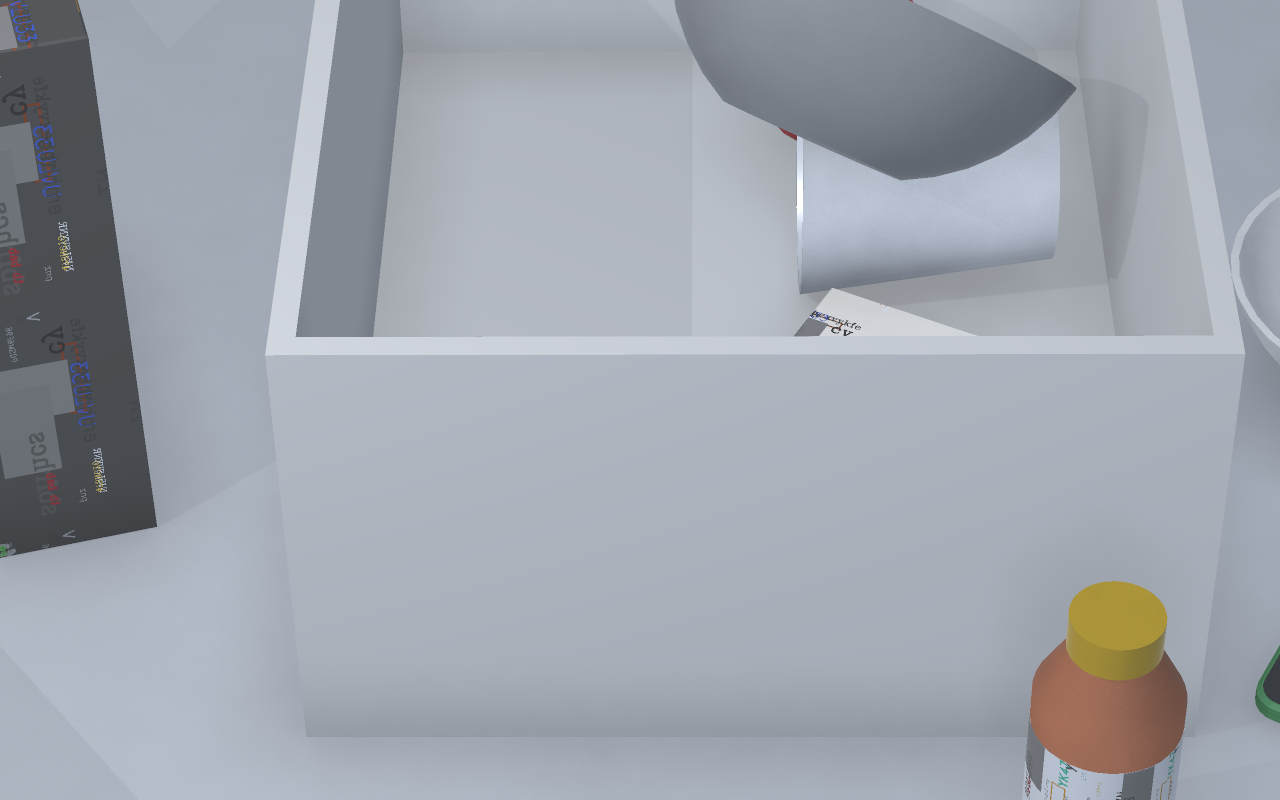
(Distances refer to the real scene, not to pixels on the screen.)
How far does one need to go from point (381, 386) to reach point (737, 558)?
0.436 feet

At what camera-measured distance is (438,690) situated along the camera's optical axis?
1.18 metres

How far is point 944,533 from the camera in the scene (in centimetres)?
113.1

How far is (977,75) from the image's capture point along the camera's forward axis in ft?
3.91

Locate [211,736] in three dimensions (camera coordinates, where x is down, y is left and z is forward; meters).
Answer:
(0.114, 0.145, 1.198)

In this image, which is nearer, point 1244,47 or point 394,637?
point 394,637

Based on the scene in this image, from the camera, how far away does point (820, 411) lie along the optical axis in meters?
1.10

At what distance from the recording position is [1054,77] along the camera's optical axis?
1.21 m

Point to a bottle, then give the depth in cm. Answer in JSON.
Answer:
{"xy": [1107, 703], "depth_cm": 108.0}

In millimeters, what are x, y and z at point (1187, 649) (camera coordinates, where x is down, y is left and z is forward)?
(82, -180, 1164)

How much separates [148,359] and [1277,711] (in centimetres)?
44.7

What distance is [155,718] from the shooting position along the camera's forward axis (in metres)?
1.20

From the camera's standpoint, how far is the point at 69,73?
3.738 ft

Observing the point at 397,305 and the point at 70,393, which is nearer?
the point at 70,393

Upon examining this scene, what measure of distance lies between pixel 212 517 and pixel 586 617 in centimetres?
18.5

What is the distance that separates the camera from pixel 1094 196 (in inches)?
55.49

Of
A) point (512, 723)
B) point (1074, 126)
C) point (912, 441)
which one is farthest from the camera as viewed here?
point (1074, 126)

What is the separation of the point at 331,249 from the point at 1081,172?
36.2 centimetres
